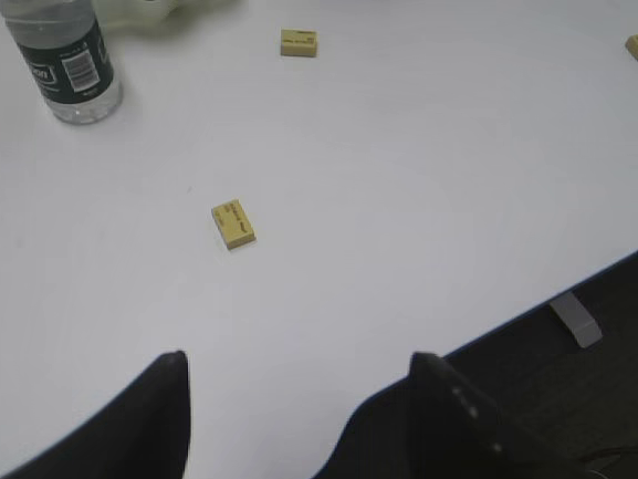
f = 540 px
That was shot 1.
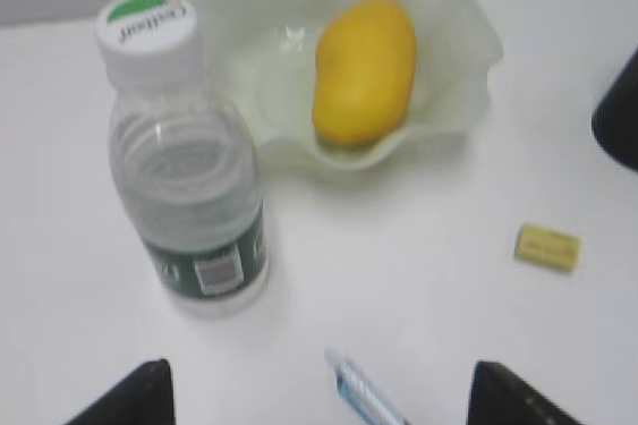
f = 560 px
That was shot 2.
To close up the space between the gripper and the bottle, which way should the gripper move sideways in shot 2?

left

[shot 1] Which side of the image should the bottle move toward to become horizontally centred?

right

